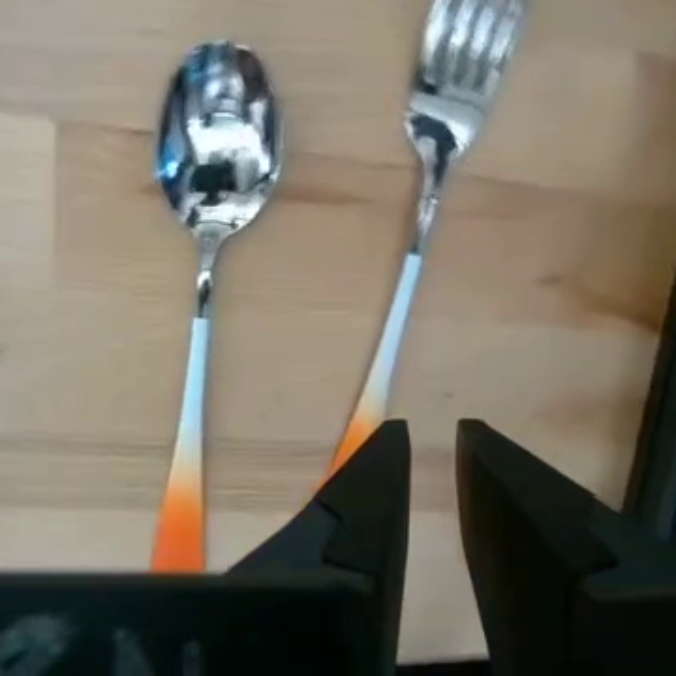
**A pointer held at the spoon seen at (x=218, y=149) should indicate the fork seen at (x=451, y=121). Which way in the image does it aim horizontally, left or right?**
right

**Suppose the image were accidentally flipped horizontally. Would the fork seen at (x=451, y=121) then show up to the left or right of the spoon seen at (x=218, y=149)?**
left

